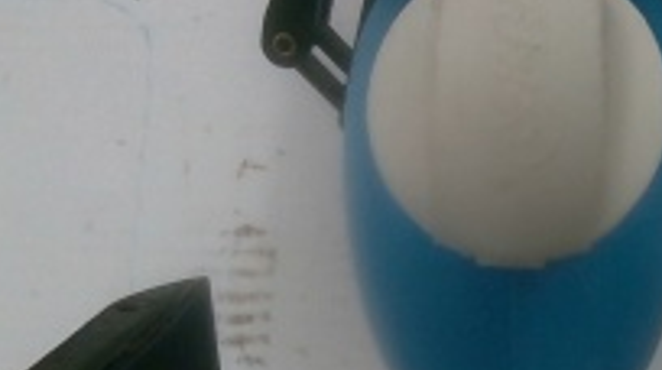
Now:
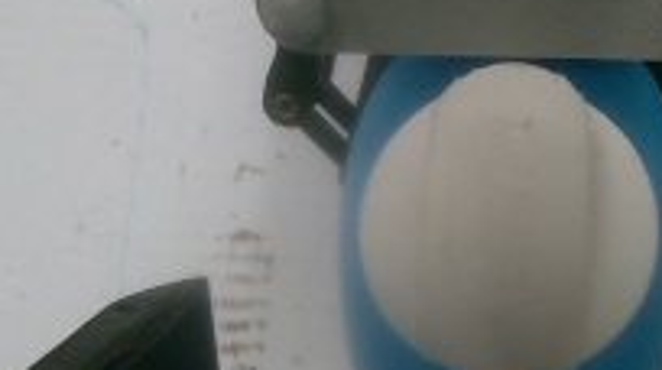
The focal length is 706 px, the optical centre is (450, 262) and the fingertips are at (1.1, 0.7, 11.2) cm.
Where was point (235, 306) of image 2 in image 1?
[240, 300]
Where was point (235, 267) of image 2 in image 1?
[239, 261]
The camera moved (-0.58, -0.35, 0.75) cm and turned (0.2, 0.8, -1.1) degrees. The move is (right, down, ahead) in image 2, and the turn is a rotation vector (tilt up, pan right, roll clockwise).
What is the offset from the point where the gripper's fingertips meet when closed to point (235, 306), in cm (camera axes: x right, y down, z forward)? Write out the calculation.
In image 1: (240, 300)
Lens distortion: small
With the camera's turn undone = (240, 300) rotated by (-0.2, -0.8, 1.1) degrees = (228, 298)
Parallax in y = 298 - 306 = -8 px, too small to triangulate
Depth ~ 35.0 cm
Right of the camera = (x - centre x) * depth / focal length = (235 - 450) * 35.0 / 706 = -10.7 cm
Down from the camera = (y - centre y) * depth / focal length = (306 - 262) * 35.0 / 706 = 2.2 cm
From the fingertips = (right, down, depth) - fingertips = (-10.7, 2.2, 35.0) - (1.1, 0.7, 11.2) = (-11.8, 1.5, 23.8) cm
Between the fingers? no
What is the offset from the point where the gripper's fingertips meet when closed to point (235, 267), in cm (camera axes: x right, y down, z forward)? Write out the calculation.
In image 1: (239, 261)
Lens distortion: small
With the camera's turn undone = (239, 261) rotated by (-0.2, -0.8, 1.1) degrees = (228, 259)
Parallax in y = 259 - 267 = -8 px, too small to triangulate
Depth ~ 34.8 cm
Right of the camera = (x - centre x) * depth / focal length = (235 - 450) * 34.8 / 706 = -10.6 cm
Down from the camera = (y - centre y) * depth / focal length = (267 - 262) * 34.8 / 706 = 0.2 cm
From the fingertips = (right, down, depth) - fingertips = (-10.6, 0.2, 34.8) - (1.1, 0.7, 11.2) = (-11.7, -0.5, 23.6) cm
Between the fingers? no
